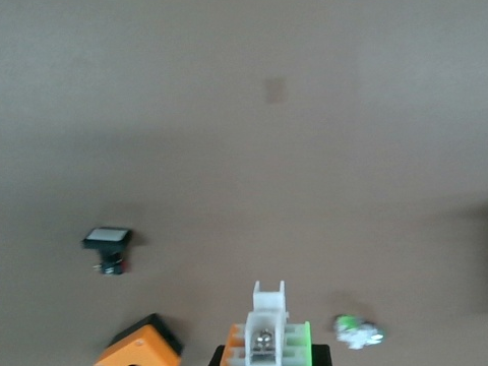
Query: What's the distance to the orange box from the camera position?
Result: 19.4 inches
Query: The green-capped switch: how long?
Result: 2.7 inches
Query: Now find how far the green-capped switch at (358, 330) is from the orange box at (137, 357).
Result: 11.3 inches
